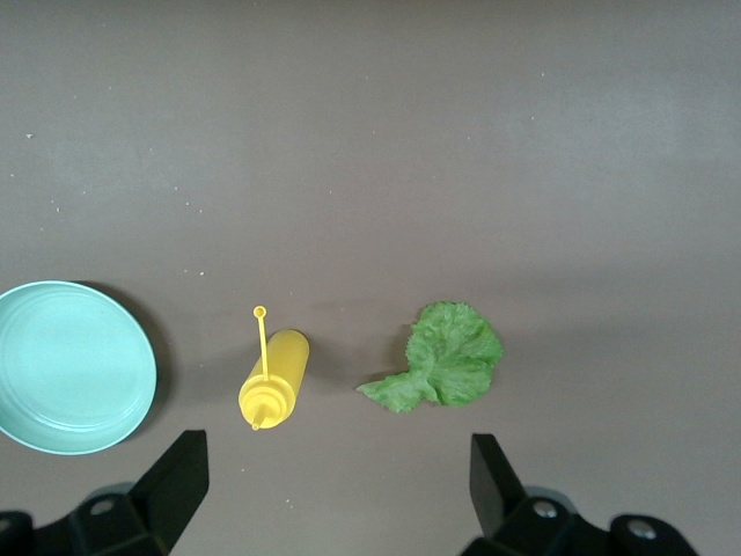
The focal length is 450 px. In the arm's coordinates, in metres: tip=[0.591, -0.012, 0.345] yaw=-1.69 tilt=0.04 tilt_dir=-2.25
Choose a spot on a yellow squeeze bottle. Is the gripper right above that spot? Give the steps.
Yellow squeeze bottle: at (274, 378)
Where the gripper would land: (350, 290)
Offset right in the picture ≈ -0.063 m
Offset up in the picture ≈ -0.052 m
Picture right, in the arm's axes = (cos(yaw), sin(yaw)) = (cos(-1.69), sin(-1.69)) = (-0.119, -0.993)
Picture up, in the arm's axes = (-sin(yaw), cos(yaw)) = (0.993, -0.119)
Move = offset right × picture right + offset up × picture up = -0.063 × (-0.119, -0.993) + (-0.052) × (0.993, -0.119) = (-0.044, 0.069) m
Goal = tip + move = (0.591, -0.012) + (-0.044, 0.069) = (0.547, 0.057) m
Length of the move = √((-0.044)² + 0.069²) = 0.082 m
Lined up (within 0.02 m)? 0.082 ≥ 0.02, so no
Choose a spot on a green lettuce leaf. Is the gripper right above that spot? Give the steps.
Green lettuce leaf: at (446, 363)
Where the gripper would land: (350, 290)
Offset right in the picture ≈ 0.108 m
Offset up in the picture ≈ -0.086 m
Picture right, in the arm's axes = (cos(yaw), sin(yaw)) = (cos(-1.69), sin(-1.69)) = (-0.119, -0.993)
Picture up, in the arm's axes = (-sin(yaw), cos(yaw)) = (0.993, -0.119)
Move = offset right × picture right + offset up × picture up = 0.108 × (-0.119, -0.993) + (-0.086) × (0.993, -0.119) = (-0.098, -0.097) m
Goal = tip + move = (0.591, -0.012) + (-0.098, -0.097) = (0.493, -0.109) m
Length of the move = √((-0.098)² + (-0.097)²) = 0.138 m
Lined up (within 0.02 m)? 0.138 ≥ 0.02, so no
